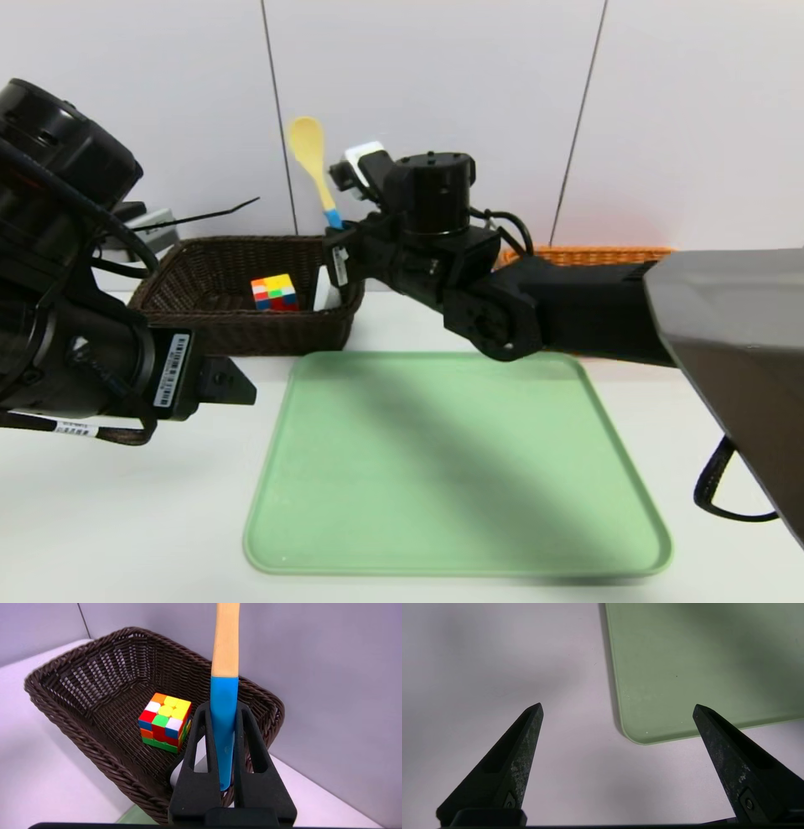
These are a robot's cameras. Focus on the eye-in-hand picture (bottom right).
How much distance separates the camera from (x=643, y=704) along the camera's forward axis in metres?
0.281

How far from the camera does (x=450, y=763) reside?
0.269 meters

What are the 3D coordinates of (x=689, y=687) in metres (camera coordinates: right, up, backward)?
(0.122, 0.042, -0.284)

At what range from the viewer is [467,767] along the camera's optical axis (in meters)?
0.272

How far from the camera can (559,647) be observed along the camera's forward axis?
26.5 centimetres

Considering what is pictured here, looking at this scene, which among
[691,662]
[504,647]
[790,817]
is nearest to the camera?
[790,817]

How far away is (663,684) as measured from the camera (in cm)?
28.1

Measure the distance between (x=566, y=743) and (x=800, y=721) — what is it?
0.351 meters

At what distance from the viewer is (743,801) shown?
0.080 m

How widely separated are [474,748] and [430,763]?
61 mm

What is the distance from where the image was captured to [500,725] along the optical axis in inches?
10.61

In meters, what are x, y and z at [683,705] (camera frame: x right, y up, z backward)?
(0.115, 0.017, -0.286)

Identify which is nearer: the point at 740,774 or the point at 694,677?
the point at 740,774

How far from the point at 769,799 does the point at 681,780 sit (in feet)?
0.819

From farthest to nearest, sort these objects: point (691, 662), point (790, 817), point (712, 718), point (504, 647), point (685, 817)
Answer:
point (685, 817) → point (691, 662) → point (504, 647) → point (712, 718) → point (790, 817)

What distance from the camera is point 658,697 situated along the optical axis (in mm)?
282

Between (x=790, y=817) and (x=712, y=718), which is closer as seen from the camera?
(x=790, y=817)

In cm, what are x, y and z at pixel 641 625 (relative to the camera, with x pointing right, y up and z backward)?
(5.2, 12.2, -27.1)

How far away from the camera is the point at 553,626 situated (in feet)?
0.860

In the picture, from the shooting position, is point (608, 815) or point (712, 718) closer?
point (712, 718)

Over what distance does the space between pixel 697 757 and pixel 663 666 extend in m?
0.142

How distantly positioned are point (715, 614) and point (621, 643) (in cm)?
13.8

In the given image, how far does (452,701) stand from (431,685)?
0.032 meters
